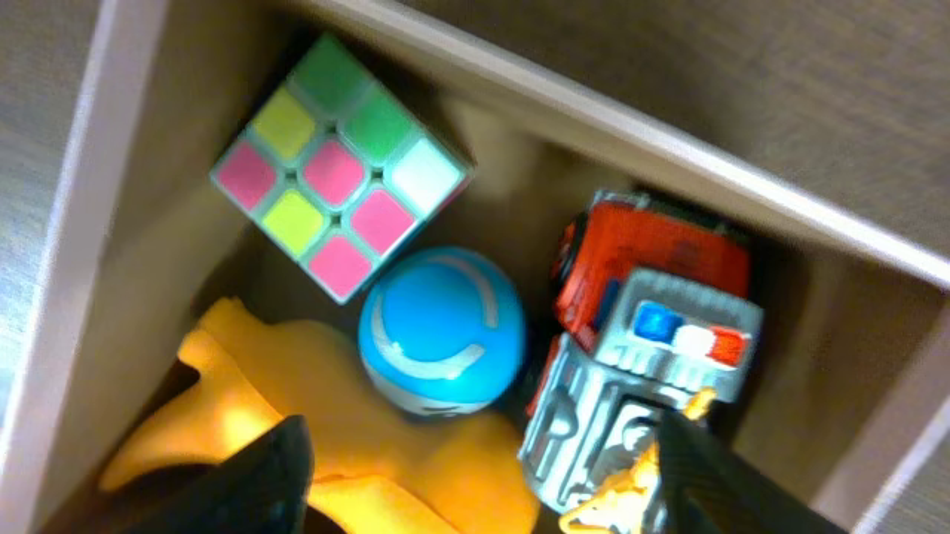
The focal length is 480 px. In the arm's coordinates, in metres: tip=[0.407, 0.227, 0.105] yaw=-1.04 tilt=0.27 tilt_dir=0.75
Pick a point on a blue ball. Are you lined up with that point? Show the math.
Blue ball: at (443, 316)
Spot straight below the gripper: (482, 347)
Offset right in the picture: about -0.012 m
Offset up in the picture: about 0.009 m
Picture right, in the arm's axes = (cos(yaw), sin(yaw)) = (cos(-1.04), sin(-1.04)) = (0.506, -0.862)
Picture up, in the arm's axes = (-sin(yaw), cos(yaw)) = (0.862, 0.506)
Move = offset right * picture right + offset up * picture up = -0.012 * (0.506, -0.862) + 0.009 * (0.862, 0.506) = (0.002, 0.015) m
Target = tip + move = (0.407, 0.227) + (0.002, 0.015) = (0.409, 0.242) m
Distance to move = sqrt(0.002^2 + 0.015^2) = 0.015 m
Lined up (within 0.02 m)? 0.015 < 0.02, so yes
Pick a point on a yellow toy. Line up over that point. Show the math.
Yellow toy: at (410, 476)
Spot straight below the gripper: (482, 347)
Offset right in the picture: about -0.024 m
Offset up in the picture: about -0.044 m
Picture right, in the arm's axes = (cos(yaw), sin(yaw)) = (cos(-1.04), sin(-1.04)) = (0.506, -0.862)
Picture up, in the arm's axes = (-sin(yaw), cos(yaw)) = (0.862, 0.506)
Move = offset right * picture right + offset up * picture up = -0.024 * (0.506, -0.862) + (-0.044) * (0.862, 0.506) = (-0.050, -0.002) m
Target = tip + move = (0.407, 0.227) + (-0.050, -0.002) = (0.357, 0.225) m
Distance to move = sqrt((-0.050)^2 + (-0.002)^2) = 0.050 m
Lined up before moving (within 0.02 m)? 0.050 >= 0.02, so no
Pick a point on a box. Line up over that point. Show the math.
Box: at (839, 429)
Spot straight below the gripper: (482, 347)
Offset right in the picture: about 0.087 m
Offset up in the picture: about -0.007 m
Picture right, in the arm's axes = (cos(yaw), sin(yaw)) = (cos(-1.04), sin(-1.04)) = (0.506, -0.862)
Picture up, in the arm's axes = (-sin(yaw), cos(yaw)) = (0.862, 0.506)
Move = offset right * picture right + offset up * picture up = 0.087 * (0.506, -0.862) + (-0.007) * (0.862, 0.506) = (0.038, -0.079) m
Target = tip + move = (0.407, 0.227) + (0.038, -0.079) = (0.445, 0.148) m
Distance to move = sqrt(0.038^2 + (-0.079)^2) = 0.088 m
Lined up before moving (within 0.02 m)? 0.088 >= 0.02, so no
